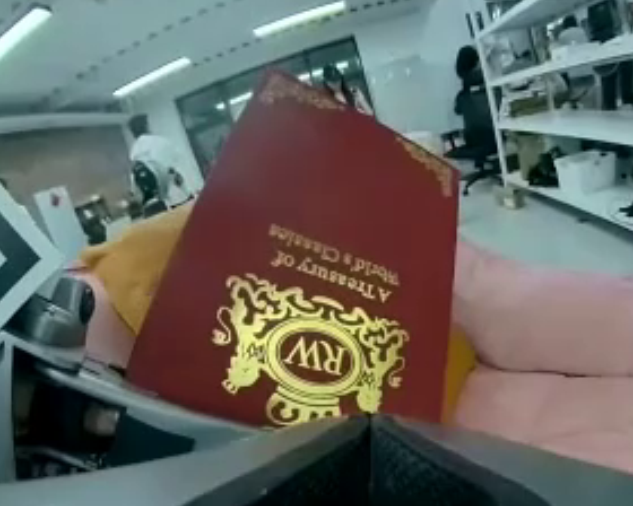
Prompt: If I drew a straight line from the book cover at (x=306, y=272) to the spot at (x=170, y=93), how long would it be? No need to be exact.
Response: 21 feet

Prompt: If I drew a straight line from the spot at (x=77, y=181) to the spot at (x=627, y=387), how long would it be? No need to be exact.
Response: 19 feet

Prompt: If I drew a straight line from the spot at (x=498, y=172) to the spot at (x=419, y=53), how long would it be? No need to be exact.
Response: 9 feet

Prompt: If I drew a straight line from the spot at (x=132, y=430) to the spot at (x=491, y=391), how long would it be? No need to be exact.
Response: 2 feet

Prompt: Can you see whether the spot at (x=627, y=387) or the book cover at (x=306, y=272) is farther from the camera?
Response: The spot at (x=627, y=387)

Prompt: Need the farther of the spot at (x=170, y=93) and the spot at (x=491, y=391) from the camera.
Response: The spot at (x=170, y=93)

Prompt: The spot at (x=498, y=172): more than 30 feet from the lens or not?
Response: No

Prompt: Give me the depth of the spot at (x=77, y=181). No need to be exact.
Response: 15 feet

